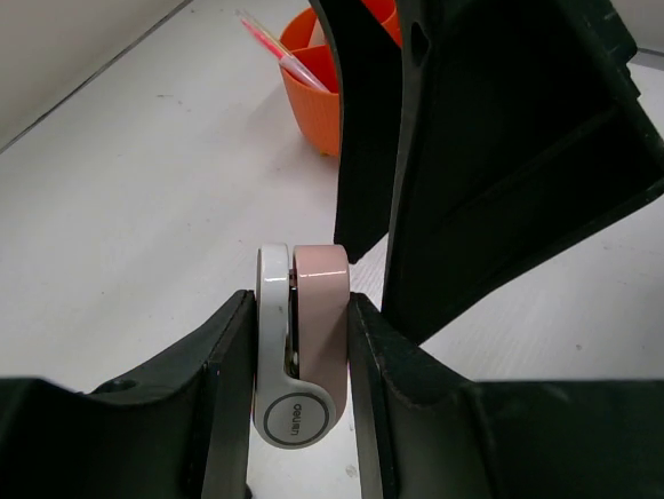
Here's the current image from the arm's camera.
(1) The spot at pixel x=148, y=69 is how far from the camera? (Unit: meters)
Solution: 0.568m
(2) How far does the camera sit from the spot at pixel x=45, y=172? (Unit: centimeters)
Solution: 49.1cm
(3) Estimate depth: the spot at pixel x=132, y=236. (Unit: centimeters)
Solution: 42.5cm
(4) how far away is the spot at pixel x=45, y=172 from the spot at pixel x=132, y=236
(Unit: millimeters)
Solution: 163mm
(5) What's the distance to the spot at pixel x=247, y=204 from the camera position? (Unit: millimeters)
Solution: 426mm
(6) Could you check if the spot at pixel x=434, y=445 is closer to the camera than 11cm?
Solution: Yes
